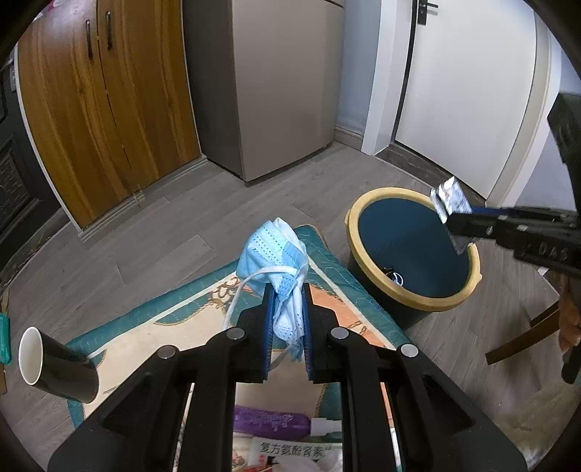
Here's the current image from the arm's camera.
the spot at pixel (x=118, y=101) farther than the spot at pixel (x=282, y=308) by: 13 inches
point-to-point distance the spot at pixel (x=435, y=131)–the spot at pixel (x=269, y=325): 54 inches
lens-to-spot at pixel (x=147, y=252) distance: 24 inches
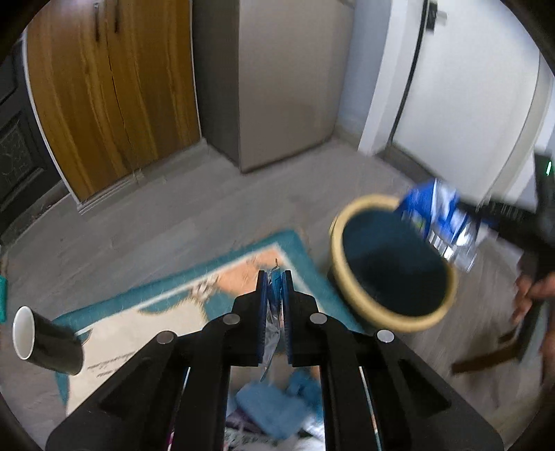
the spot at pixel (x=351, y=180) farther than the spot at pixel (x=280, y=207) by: 5 inches
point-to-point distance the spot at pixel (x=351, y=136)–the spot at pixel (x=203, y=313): 43 inches
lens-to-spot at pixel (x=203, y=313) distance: 10 inches
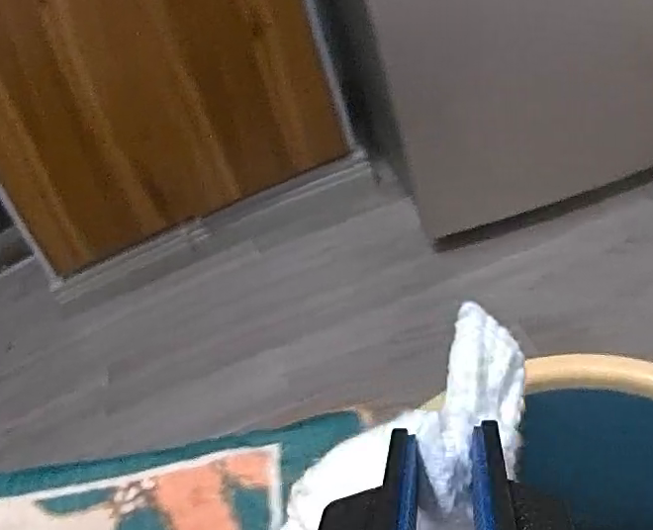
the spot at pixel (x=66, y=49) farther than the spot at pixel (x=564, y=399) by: 19 inches
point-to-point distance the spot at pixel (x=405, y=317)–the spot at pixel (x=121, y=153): 21 inches
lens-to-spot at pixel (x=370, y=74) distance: 33 inches
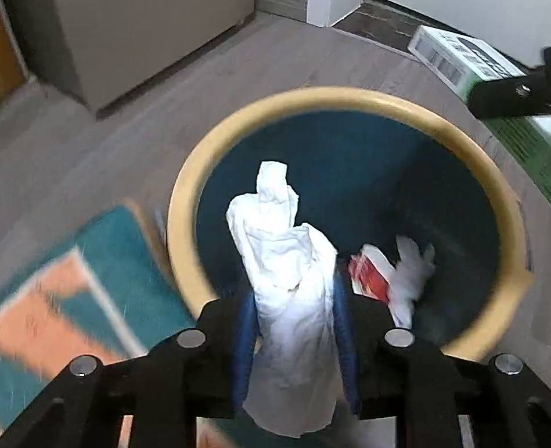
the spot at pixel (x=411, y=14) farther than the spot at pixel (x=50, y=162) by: 15 inches
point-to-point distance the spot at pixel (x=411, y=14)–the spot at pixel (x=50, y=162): 46 inches
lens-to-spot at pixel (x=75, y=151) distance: 25 inches
